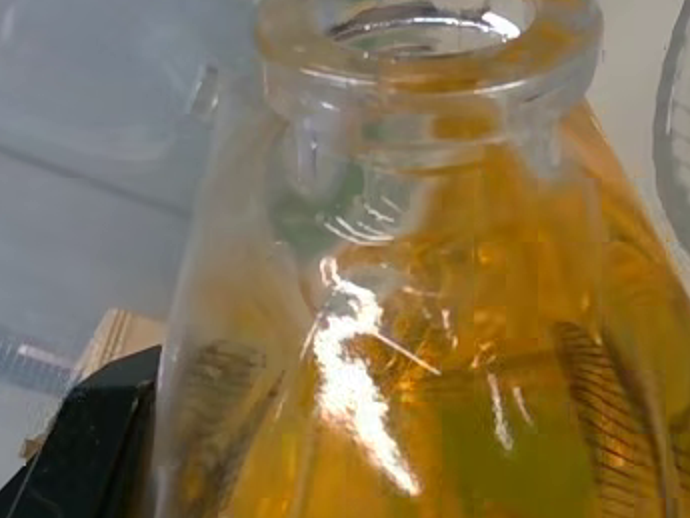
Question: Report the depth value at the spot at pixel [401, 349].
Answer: 7.0cm.

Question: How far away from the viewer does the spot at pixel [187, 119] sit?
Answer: 44.9cm.

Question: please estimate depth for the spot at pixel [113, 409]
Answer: 7.0cm.

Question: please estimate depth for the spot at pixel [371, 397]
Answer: 6.7cm.

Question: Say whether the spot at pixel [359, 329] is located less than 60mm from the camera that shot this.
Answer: No.

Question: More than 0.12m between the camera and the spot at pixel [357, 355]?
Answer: No.

